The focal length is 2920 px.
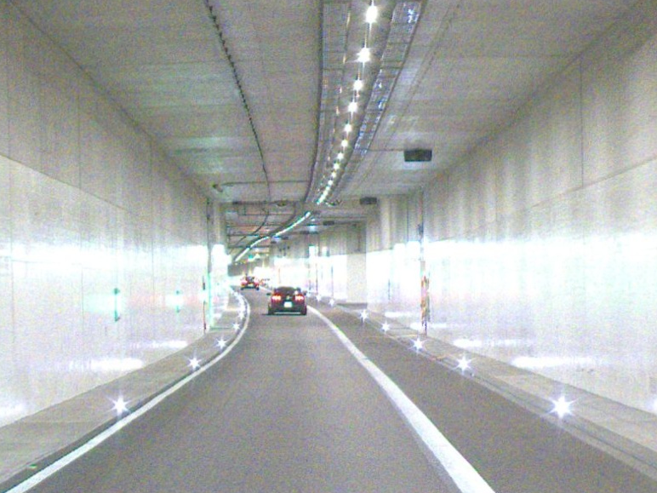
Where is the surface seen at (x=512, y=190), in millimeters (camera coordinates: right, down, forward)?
(4177, -1273, 66325)

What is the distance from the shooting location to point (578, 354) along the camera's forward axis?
4943cm

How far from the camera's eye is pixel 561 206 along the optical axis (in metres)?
52.6

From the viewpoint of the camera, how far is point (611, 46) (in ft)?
138

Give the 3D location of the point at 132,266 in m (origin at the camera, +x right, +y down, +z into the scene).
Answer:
(-3.31, 0.33, 49.14)

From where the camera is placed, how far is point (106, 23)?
37048 mm

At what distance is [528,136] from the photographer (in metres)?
61.8

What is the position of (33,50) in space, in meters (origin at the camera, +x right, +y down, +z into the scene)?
(-3.39, -2.24, 33.54)

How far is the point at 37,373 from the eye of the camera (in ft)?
110

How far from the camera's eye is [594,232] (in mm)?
45902

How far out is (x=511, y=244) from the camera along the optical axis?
2675 inches

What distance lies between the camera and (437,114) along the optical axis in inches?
2282

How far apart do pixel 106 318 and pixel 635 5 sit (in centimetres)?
1099

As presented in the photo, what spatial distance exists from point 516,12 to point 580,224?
12.4 metres
